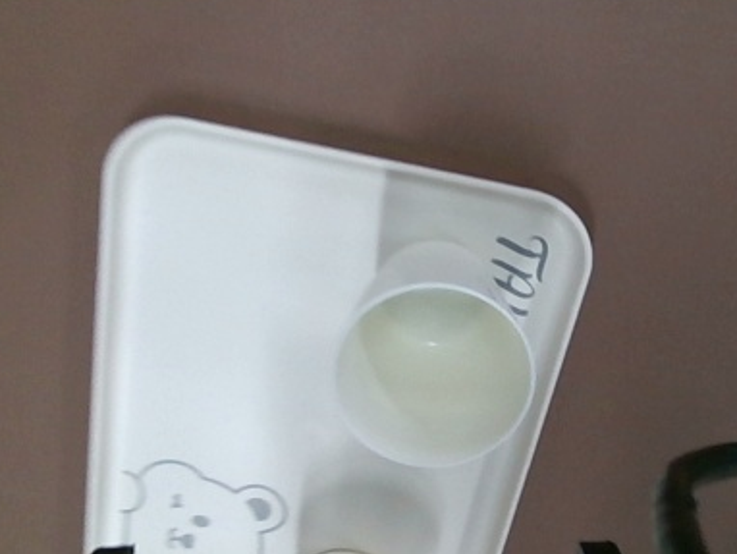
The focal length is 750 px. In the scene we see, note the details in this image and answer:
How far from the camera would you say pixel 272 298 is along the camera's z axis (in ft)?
1.170

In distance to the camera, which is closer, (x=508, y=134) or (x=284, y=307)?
(x=508, y=134)

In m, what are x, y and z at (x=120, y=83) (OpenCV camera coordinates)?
(-0.108, -0.084, 0.330)

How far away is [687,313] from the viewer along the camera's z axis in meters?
0.344

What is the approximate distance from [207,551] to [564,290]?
9.59 inches

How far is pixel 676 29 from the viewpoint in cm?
30.1

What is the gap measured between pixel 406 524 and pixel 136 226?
206mm

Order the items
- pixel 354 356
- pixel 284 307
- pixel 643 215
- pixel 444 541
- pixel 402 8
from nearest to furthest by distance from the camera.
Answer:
pixel 354 356, pixel 402 8, pixel 643 215, pixel 284 307, pixel 444 541

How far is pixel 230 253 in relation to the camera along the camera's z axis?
35.1cm

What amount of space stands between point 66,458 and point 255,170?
0.643 ft

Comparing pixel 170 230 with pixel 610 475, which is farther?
pixel 610 475

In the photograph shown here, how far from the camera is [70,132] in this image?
1.118 ft

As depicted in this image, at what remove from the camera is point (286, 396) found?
1.233 feet

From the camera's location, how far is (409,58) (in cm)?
31.5

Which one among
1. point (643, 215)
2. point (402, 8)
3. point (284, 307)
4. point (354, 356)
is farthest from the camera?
point (284, 307)

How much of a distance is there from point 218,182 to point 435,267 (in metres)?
0.108

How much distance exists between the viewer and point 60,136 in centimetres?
34.2

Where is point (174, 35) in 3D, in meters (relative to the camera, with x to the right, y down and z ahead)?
(-0.082, -0.102, 0.321)

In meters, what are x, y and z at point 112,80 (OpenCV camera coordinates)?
(-0.111, -0.086, 0.330)

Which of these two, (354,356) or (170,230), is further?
(170,230)

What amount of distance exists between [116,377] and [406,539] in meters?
0.174

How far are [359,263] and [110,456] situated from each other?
17.4 centimetres

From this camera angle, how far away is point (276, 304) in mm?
358
